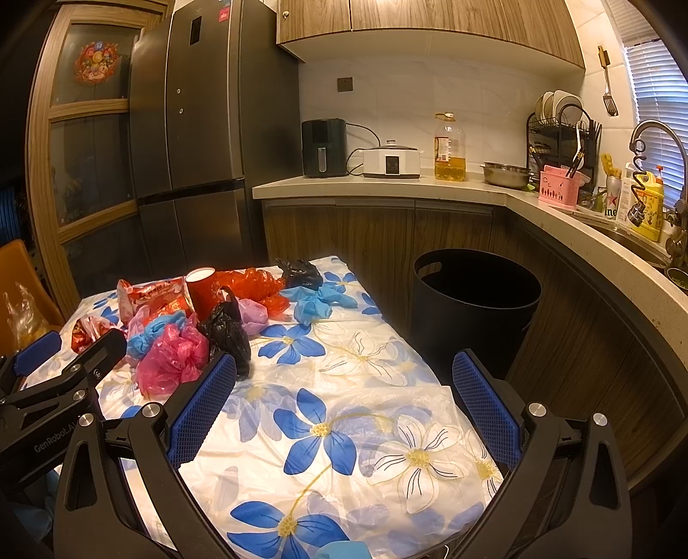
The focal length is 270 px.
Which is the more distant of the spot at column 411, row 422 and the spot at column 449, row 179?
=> the spot at column 449, row 179
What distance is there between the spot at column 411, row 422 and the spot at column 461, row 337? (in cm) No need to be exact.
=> 14 centimetres
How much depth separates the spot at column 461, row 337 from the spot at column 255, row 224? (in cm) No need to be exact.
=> 72 centimetres
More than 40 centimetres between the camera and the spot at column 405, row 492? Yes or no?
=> no
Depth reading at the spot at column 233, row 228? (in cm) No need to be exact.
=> 96 centimetres
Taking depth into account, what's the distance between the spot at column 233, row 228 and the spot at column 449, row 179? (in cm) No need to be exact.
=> 97 centimetres
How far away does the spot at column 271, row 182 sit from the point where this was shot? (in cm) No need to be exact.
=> 109 centimetres
